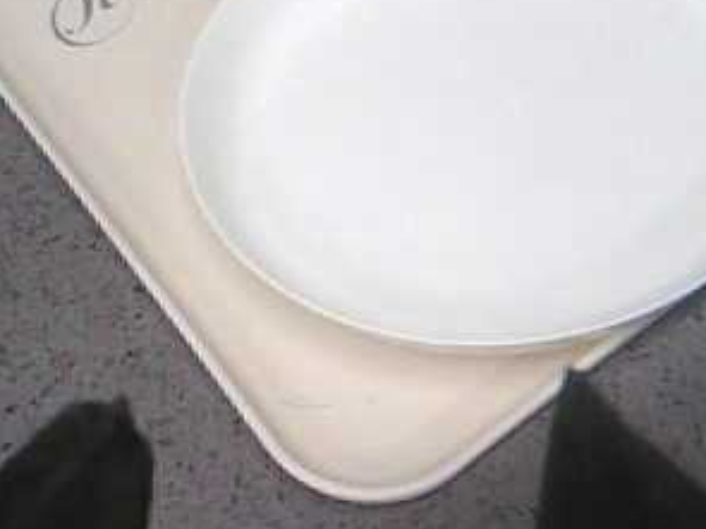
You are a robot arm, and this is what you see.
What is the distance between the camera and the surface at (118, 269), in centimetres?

Roughly 35.2 centimetres

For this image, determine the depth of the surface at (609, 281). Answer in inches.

Roughly 12.6 inches

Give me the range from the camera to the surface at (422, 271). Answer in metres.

Roughly 0.331 metres

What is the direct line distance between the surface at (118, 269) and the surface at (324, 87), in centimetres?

Roughly 8.6 centimetres

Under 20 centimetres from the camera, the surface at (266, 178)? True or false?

False

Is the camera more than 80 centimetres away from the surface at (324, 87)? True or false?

False

